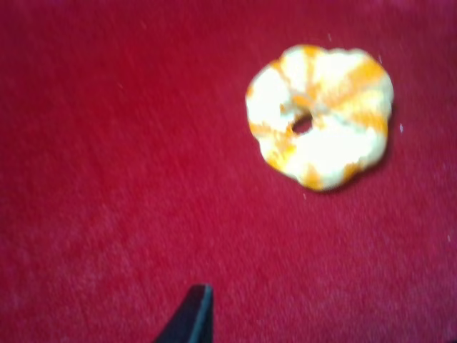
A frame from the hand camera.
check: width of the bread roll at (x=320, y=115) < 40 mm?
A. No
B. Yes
A. No

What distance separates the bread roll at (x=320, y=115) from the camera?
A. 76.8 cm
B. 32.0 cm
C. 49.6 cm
B. 32.0 cm

